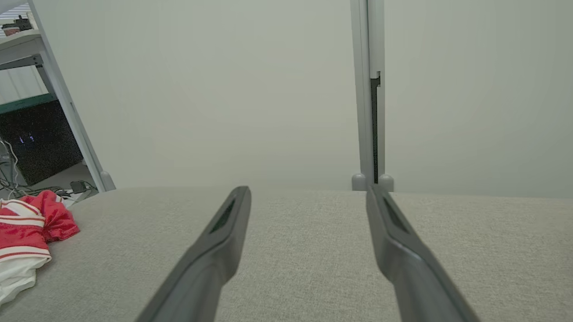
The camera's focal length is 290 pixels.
Q: how far is it pixel 137,228 to pixel 301,136
Measure in inches. Just the number.
A: 18
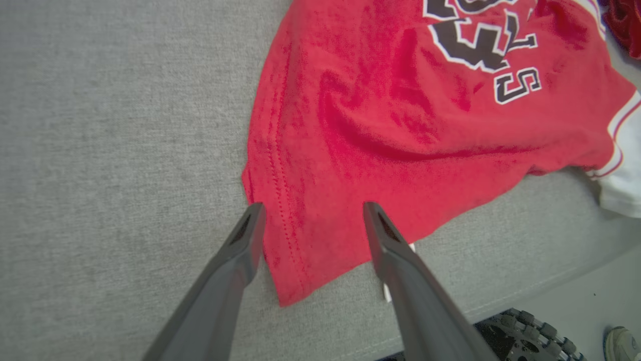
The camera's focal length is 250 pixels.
Q: how far is it the toothed wheel at 531,331 to pixel 263,95
Measure in inches. Just the number.
A: 22
